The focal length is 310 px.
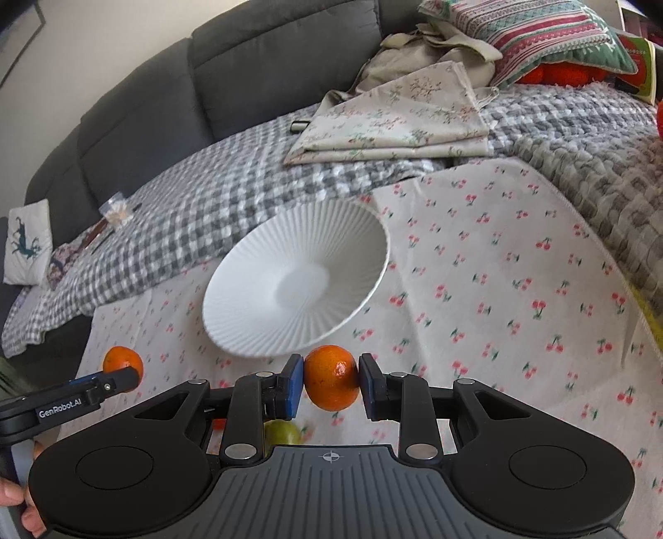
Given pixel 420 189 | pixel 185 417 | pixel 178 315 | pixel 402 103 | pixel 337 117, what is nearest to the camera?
pixel 185 417

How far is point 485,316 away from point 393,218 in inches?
6.81

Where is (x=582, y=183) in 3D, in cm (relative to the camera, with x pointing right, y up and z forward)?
(26.4, 10.9, 23.3)

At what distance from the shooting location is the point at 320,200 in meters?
0.412

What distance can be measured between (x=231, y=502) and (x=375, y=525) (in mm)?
25

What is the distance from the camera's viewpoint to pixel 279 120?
0.746 m

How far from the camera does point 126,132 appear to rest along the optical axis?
0.809 metres

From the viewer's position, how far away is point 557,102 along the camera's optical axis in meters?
0.348

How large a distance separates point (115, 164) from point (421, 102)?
40.77 inches

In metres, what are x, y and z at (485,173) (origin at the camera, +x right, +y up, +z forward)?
(0.192, 0.141, 0.334)

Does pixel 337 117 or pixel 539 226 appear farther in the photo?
pixel 337 117

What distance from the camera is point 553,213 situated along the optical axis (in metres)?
0.250

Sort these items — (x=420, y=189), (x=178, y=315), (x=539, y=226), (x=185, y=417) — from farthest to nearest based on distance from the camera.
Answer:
(x=178, y=315) > (x=420, y=189) > (x=539, y=226) > (x=185, y=417)

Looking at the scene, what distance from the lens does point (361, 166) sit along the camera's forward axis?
417mm

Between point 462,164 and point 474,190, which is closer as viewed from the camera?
point 474,190

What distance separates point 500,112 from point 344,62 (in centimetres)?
49.2

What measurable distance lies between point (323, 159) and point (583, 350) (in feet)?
1.325

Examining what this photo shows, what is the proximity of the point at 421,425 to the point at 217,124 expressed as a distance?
0.995 m

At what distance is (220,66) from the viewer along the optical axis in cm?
71.6

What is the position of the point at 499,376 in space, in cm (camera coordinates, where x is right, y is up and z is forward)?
(12.8, -6.8, 20.5)

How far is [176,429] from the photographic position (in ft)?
0.199

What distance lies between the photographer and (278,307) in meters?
0.342

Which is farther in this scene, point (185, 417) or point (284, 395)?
point (284, 395)
